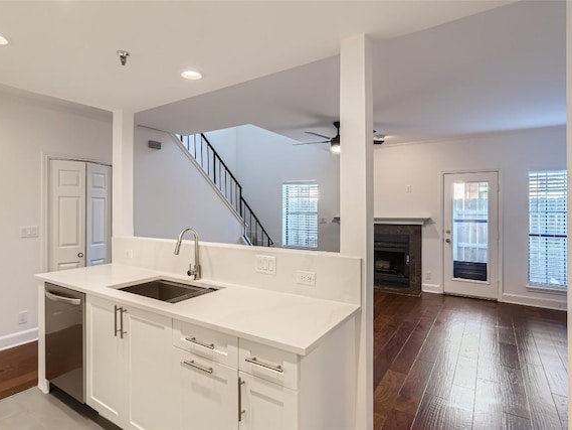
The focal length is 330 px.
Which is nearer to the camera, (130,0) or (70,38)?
(130,0)

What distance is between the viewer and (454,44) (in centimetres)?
231

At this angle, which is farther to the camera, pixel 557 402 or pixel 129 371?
pixel 557 402

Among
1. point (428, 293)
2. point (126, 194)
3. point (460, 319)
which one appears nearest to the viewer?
point (126, 194)

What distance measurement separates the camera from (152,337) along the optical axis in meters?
1.78

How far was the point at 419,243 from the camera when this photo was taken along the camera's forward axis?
224 inches

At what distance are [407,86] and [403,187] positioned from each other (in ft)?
10.1

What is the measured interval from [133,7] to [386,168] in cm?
517

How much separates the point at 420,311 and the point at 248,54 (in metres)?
4.06

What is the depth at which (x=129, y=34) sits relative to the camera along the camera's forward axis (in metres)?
1.76

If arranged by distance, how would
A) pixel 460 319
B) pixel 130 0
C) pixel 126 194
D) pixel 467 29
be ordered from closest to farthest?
1. pixel 130 0
2. pixel 467 29
3. pixel 126 194
4. pixel 460 319

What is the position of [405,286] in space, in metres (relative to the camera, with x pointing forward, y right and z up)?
(5.71, 2.05, -1.22)

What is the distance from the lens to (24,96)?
326 centimetres

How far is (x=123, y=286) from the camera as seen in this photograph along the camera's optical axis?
2.24m

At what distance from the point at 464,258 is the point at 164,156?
5.00m

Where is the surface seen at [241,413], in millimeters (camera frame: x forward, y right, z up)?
(1430, -194, -864)

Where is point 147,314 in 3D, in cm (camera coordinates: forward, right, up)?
(181, -77, -55)

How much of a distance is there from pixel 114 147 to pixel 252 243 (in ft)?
14.8

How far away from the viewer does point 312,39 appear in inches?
72.3

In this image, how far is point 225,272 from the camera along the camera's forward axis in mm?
2301

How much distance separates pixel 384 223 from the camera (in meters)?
5.90

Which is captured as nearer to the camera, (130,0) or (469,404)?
(130,0)

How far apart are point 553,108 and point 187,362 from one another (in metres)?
4.56
